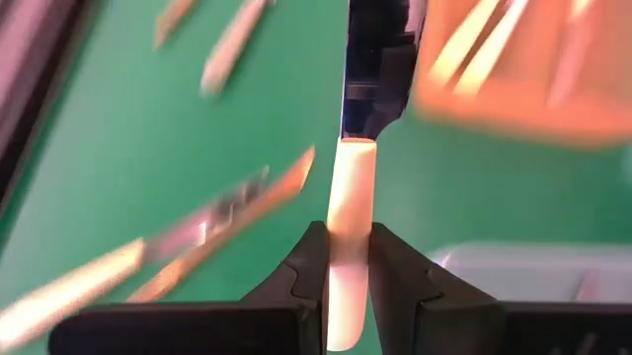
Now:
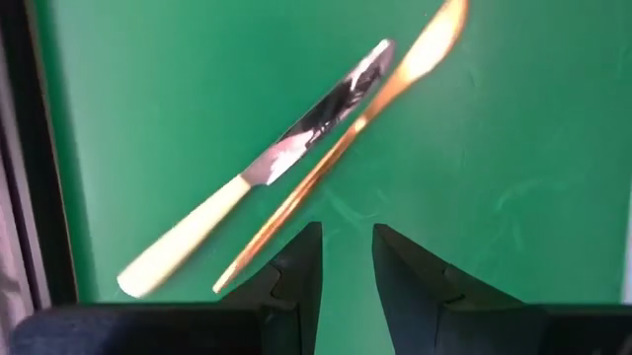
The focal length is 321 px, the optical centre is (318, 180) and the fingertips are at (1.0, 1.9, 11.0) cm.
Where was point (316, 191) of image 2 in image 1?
[193, 274]
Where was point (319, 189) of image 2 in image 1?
[195, 272]
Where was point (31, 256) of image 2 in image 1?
out of view
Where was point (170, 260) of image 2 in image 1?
[47, 312]
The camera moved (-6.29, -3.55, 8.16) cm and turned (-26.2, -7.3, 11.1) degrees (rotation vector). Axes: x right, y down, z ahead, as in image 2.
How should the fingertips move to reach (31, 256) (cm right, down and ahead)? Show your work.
Same point in image 1: out of view, so can't triangulate
Depth by eye ≈ 20.1 cm
Right of the camera ≈ -18.3 cm
Down from the camera ≈ 4.9 cm
Offset = (right, down, depth) − fingertips = (-18.3, 4.9, 20.1) − (1.0, 1.9, 11.0) = (-19.3, 3.0, 9.1) cm
Would the fingertips close on that exact spot? no
